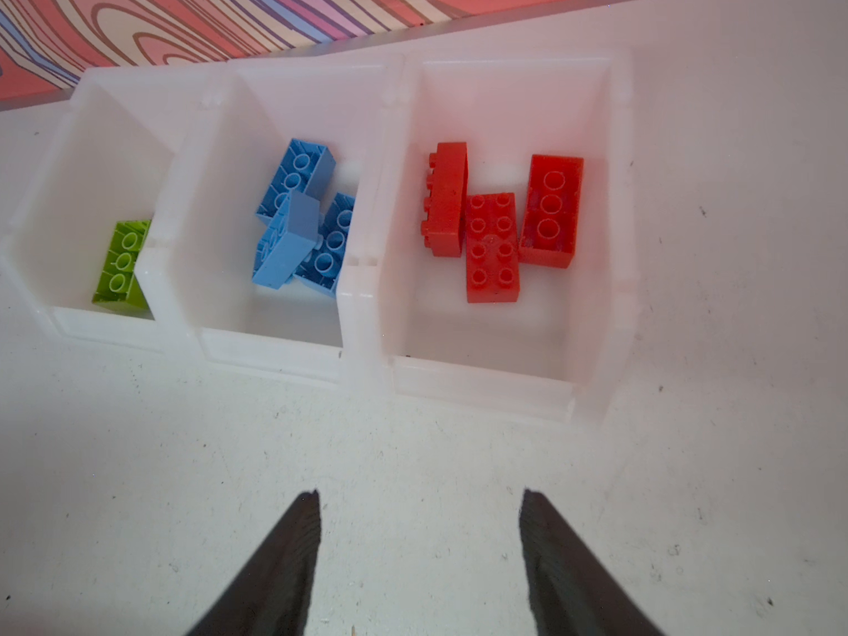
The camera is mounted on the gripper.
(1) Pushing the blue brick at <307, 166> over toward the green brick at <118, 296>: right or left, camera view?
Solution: Left.
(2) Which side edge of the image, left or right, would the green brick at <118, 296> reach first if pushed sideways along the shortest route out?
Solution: Left.
